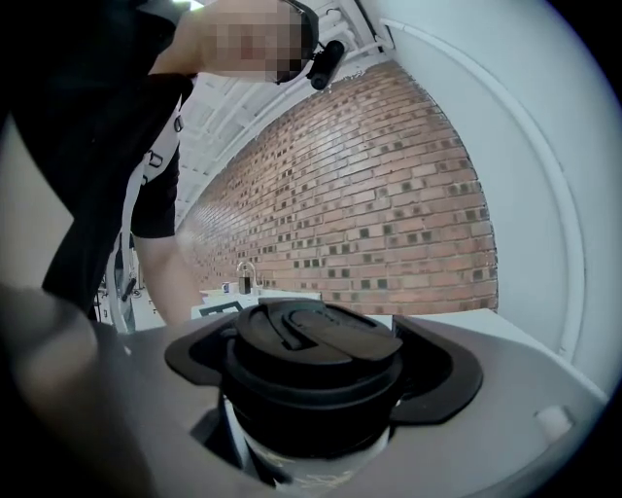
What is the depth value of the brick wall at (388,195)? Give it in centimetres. 62.1
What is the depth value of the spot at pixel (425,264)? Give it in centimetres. 51.8
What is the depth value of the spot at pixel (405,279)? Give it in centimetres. 55.6
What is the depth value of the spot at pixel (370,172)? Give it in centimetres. 67.2
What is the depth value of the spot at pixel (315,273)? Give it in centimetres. 81.2
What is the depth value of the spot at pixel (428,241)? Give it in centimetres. 51.7
